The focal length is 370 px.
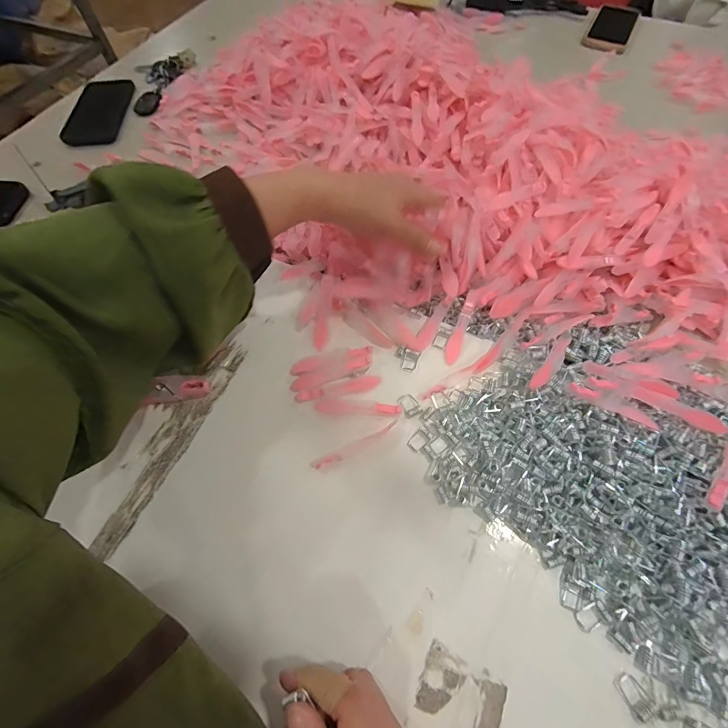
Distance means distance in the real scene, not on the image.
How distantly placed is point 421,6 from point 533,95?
38.0cm

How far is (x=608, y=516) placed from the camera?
11.04 inches

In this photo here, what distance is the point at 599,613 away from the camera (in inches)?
10.38

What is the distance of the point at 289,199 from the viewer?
0.929 feet

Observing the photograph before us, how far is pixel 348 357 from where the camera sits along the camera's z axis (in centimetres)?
35.5

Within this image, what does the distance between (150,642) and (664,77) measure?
0.96m

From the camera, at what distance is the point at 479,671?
252 millimetres

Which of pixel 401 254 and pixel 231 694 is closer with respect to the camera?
pixel 231 694

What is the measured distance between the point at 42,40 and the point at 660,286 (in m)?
2.62

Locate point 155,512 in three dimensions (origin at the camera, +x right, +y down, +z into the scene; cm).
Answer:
(-17.1, 12.1, 30.1)

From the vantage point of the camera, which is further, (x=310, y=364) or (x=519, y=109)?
(x=519, y=109)

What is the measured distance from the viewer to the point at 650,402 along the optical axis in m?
0.31

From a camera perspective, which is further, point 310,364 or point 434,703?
point 310,364

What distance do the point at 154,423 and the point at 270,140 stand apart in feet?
1.39

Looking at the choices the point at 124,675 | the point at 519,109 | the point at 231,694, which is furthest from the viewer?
the point at 519,109

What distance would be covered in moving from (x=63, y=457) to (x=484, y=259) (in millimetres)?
386

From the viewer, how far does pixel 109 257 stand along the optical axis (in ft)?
0.79

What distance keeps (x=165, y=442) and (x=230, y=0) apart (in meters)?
0.90

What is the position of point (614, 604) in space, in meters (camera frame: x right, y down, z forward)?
(0.179, 0.172, 0.263)

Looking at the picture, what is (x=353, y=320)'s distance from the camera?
0.38 m

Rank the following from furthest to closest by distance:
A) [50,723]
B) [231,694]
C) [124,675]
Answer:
[231,694]
[124,675]
[50,723]

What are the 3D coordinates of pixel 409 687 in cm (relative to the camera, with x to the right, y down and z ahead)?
(3.1, 21.8, 24.9)

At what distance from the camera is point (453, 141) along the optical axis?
478 mm
